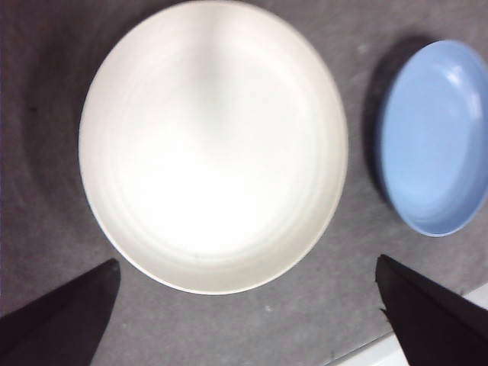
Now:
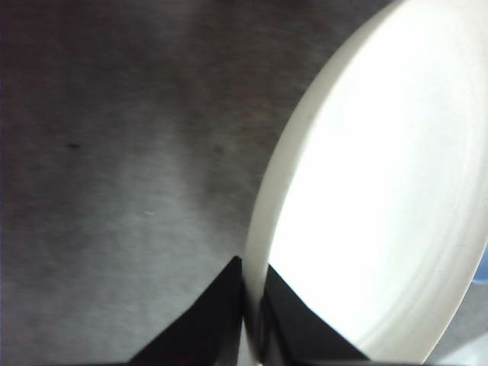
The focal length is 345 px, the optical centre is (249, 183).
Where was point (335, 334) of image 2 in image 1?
on the gripper
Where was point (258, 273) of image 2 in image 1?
moved
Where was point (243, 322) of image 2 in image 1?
on the gripper
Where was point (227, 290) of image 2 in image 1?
on the gripper
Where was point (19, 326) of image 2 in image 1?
out of view
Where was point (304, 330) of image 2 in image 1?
on the gripper
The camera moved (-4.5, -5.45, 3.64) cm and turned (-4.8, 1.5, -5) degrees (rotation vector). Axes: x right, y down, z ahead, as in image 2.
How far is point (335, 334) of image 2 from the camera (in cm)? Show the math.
Same point in image 1: it moves with the camera, so can't triangulate
Estimated depth ≈ 7.7 cm
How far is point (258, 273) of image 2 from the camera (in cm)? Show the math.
Same point in image 1: it moved, so can't triangulate
Estimated depth ≈ 9.2 cm
